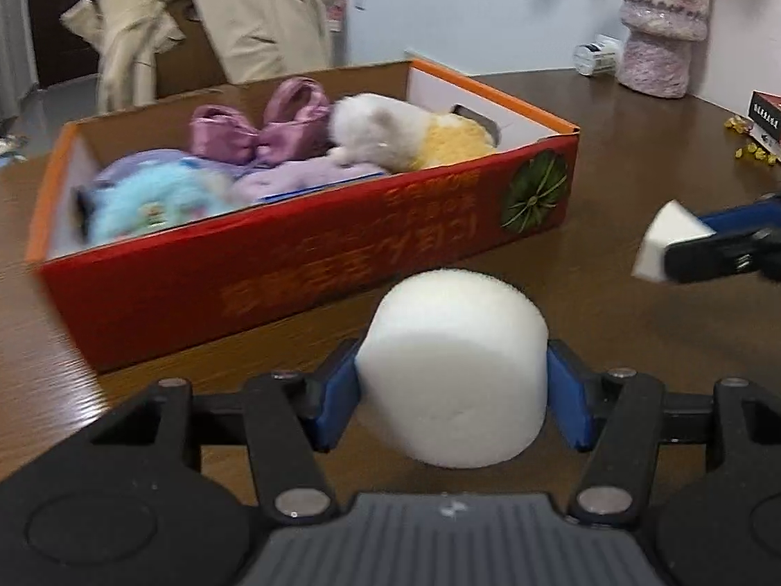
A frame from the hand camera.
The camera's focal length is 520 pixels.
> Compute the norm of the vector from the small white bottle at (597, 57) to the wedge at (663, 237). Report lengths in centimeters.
60.9 cm
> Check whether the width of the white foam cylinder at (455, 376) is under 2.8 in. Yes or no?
Yes
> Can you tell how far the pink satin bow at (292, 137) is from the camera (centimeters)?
37.7 cm
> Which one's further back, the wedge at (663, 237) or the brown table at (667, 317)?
The brown table
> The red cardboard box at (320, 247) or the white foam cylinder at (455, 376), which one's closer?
The white foam cylinder
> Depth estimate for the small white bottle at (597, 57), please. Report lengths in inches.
29.7 in
